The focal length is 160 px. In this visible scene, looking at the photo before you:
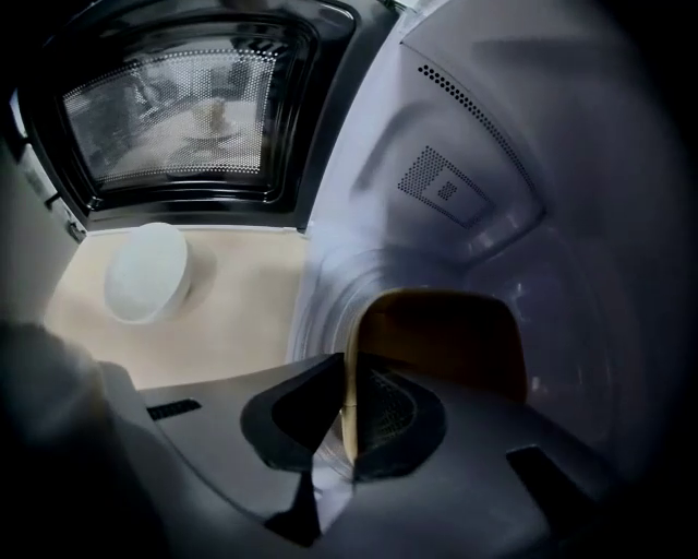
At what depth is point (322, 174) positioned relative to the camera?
6.58 inches

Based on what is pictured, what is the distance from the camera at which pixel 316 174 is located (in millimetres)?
165

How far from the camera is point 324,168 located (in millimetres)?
161

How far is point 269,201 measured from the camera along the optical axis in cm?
18.8

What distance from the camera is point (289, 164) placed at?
0.15 m
